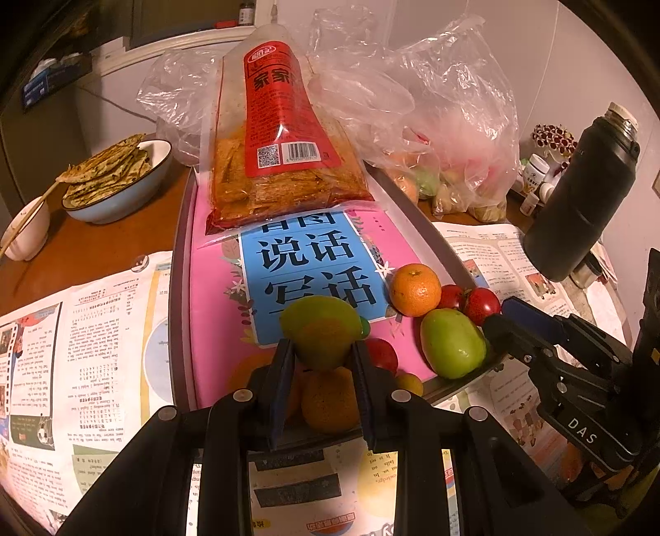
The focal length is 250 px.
(1) Tell me if the surface at (x=369, y=189) is nearer to the camera than 20 centimetres. Reply YES or NO.
Solution: NO
(2) How far away from the viewer does the surface at (x=294, y=275) sit?
Solution: 20.6 centimetres.
(3) Depth order question: does the surface at (x=195, y=154) come after the surface at (x=166, y=257) going away from the camera? Reply YES or NO.
Solution: YES
(4) At what distance from the camera does the surface at (x=434, y=411) appear?
Solution: It's 6.6 centimetres away.
(5) I'd like the distance from the camera to the surface at (x=130, y=414).
Solution: About 12.3 centimetres.
(6) distance camera the surface at (x=303, y=164)
Solution: The camera is 22.1 centimetres from the surface at (x=303, y=164).
